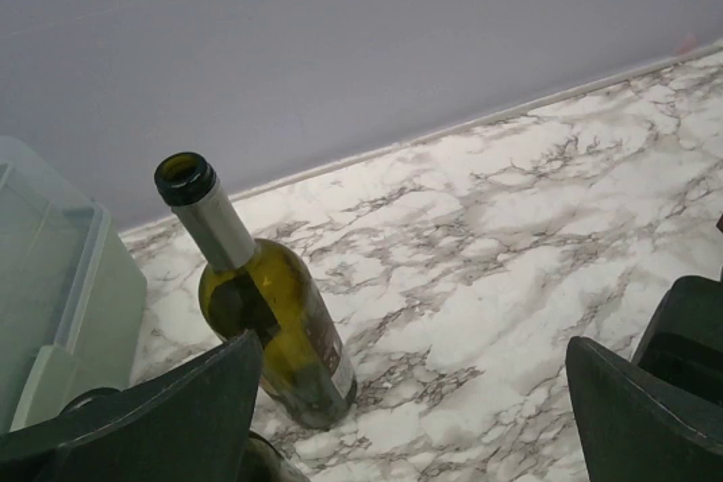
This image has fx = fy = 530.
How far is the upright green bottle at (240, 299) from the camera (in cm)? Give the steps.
Real span ≈ 7.2 cm
Endpoints: (209, 327), (295, 252)
Span in pixels = √((295 - 209)² + (327 - 252)²) = 114 px
Depth = focal length · real span / span in pixels = 530 · 7.2 / 114 = 33.5 cm
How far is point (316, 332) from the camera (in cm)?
37.7
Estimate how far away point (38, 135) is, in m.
0.530
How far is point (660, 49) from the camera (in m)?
0.757
